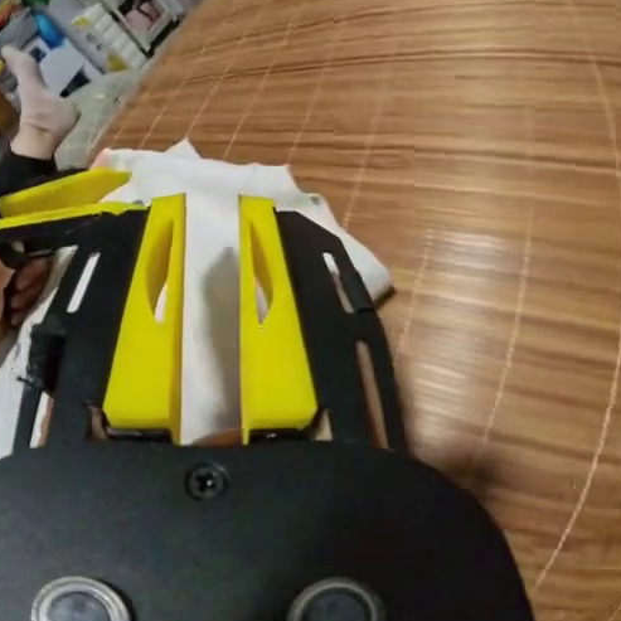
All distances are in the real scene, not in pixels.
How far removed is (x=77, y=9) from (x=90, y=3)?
4.80 inches

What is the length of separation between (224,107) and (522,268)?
1.143 feet

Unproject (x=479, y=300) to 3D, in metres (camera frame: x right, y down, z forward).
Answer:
(0.105, -0.002, 0.213)

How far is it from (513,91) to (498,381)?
22.1cm

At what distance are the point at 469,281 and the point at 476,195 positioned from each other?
62 mm

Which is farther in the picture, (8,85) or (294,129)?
(8,85)

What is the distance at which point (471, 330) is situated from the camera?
0.210 meters

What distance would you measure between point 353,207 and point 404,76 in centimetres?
14.7

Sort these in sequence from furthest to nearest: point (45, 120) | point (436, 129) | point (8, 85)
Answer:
1. point (8, 85)
2. point (45, 120)
3. point (436, 129)

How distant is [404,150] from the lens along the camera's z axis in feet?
0.850

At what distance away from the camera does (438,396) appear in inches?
8.14

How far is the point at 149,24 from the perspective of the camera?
6.019 feet

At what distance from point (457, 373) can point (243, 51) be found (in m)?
0.456

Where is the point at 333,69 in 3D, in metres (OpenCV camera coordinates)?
(0.036, -0.245, 0.314)

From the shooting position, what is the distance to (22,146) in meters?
0.523

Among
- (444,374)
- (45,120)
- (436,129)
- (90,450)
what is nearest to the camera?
(90,450)

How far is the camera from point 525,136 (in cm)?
22.4

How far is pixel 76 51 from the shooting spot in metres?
1.709

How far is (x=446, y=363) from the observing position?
0.691 feet

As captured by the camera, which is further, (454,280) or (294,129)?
(294,129)

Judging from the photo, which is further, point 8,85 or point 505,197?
point 8,85

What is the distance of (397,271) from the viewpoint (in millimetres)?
237

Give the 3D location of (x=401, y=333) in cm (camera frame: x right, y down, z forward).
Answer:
(5.7, 1.5, 22.5)
